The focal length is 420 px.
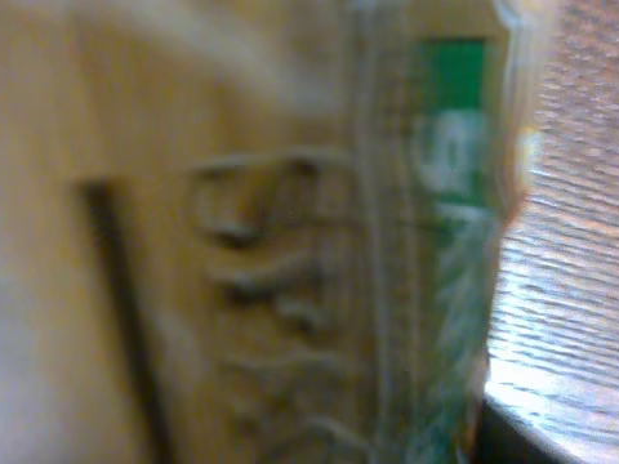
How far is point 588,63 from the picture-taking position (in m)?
0.078

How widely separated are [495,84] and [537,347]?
0.214 ft

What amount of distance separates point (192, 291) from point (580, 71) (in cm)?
8.7

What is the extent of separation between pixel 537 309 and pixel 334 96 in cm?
7.0

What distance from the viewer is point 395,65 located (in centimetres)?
7.3

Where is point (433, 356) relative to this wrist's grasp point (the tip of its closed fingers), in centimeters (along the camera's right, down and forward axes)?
(2.8, -0.6, 0.2)

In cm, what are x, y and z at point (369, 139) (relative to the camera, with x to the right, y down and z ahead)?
(1.1, -1.7, 7.8)

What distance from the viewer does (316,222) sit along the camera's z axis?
8.3 cm

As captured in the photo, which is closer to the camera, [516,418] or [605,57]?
[605,57]

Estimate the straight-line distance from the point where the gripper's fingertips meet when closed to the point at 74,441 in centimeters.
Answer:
6.1

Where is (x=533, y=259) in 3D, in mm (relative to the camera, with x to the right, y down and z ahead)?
(50, 6, 93)

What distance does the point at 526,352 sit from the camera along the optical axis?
0.338 feet

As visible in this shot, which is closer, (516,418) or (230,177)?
(230,177)

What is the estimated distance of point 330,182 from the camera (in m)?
0.080

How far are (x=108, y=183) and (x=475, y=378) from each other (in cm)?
9.5

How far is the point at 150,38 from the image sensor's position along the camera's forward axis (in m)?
0.070

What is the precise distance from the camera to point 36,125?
0.073m

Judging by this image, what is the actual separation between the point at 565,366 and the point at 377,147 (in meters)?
0.078

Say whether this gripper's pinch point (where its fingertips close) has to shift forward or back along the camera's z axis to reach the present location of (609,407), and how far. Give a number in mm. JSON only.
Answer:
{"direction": "forward", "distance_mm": 18}

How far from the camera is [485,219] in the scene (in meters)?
0.087

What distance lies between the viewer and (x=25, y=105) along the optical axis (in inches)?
2.83

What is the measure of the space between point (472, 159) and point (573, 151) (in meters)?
0.021

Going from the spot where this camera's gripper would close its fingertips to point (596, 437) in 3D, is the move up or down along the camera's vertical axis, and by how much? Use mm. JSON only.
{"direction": "down", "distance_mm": 24}

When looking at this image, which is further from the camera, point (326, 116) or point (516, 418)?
point (516, 418)

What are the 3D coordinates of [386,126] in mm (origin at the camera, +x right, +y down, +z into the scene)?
(14, -19, 77)
